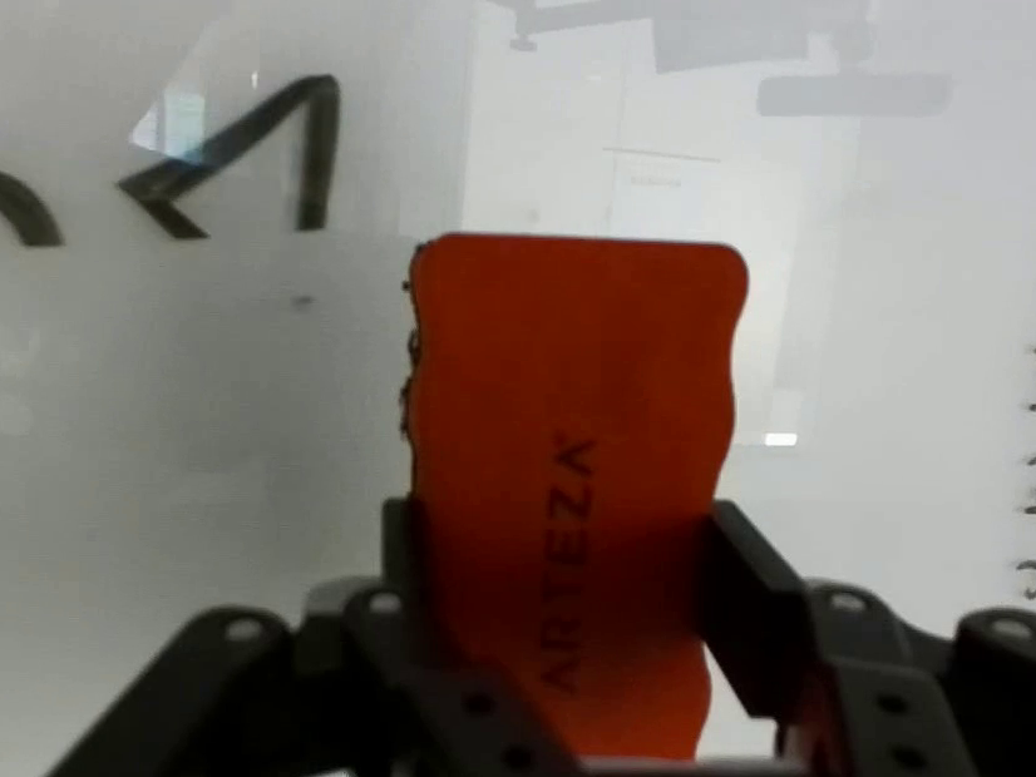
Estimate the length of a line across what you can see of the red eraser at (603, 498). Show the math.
Actual size ≈ 5.0 cm
Edges: (411, 490), (712, 503)
Apparent size = sqrt((712 - 411)^2 + (503 - 490)^2) = 301 px
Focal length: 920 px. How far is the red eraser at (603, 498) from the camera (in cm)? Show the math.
Depth = focal length * actual size / apparent size = 920 * 5.0 / 301 = 15.3 cm
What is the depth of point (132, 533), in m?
0.226
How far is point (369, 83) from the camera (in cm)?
21.4
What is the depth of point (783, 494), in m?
0.280
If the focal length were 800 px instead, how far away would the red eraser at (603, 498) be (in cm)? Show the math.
Depth = focal length * actual size / apparent size = 800 * 5.0 / 301 = 13.3 cm
